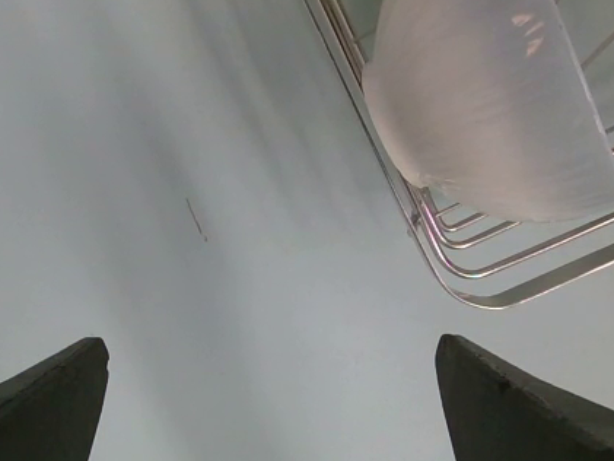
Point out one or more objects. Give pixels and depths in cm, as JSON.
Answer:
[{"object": "white bowl", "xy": [483, 89], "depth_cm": 16.5}]

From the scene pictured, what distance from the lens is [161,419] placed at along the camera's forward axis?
31.4 cm

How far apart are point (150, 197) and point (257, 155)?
6.0 centimetres

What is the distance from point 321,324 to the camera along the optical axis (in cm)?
30.3

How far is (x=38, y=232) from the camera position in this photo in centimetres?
30.0

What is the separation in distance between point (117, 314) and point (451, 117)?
0.694ft

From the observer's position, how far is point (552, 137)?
162 mm

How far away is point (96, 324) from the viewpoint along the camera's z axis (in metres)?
0.307

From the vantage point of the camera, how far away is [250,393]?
12.20 inches

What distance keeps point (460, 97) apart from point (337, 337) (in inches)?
6.57

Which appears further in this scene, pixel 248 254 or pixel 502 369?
pixel 248 254

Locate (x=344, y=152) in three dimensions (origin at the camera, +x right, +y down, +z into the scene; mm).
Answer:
(19, -38, 290)

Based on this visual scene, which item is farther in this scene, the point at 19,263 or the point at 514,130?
the point at 19,263

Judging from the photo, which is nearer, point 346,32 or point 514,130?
point 514,130

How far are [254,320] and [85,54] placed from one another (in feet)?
0.525

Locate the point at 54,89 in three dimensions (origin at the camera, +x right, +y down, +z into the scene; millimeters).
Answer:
(-128, -71, 290)

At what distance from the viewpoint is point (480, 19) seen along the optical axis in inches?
6.21

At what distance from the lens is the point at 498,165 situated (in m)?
0.176
